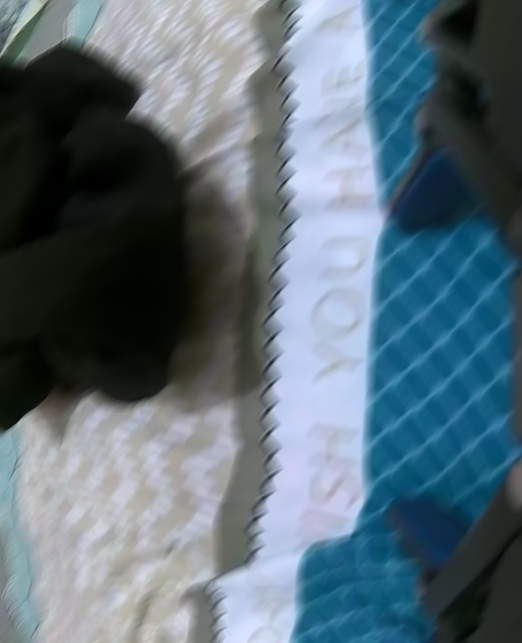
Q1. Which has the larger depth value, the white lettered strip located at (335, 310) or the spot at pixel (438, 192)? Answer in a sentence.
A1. It would be the white lettered strip located at (335, 310).

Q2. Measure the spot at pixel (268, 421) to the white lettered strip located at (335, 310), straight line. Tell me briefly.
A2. Around 51 millimeters, point to point.

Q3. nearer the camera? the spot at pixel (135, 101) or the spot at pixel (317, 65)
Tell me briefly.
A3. Going with the spot at pixel (317, 65).

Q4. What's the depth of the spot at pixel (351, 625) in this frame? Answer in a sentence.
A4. I'd say 128 millimeters.

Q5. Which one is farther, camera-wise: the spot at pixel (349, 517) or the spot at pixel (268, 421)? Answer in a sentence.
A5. The spot at pixel (268, 421), it's more distant.

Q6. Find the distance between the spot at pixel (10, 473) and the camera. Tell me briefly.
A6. Somewhere near 347 millimeters.

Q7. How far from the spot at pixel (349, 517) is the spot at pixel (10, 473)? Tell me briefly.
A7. ~354 millimeters

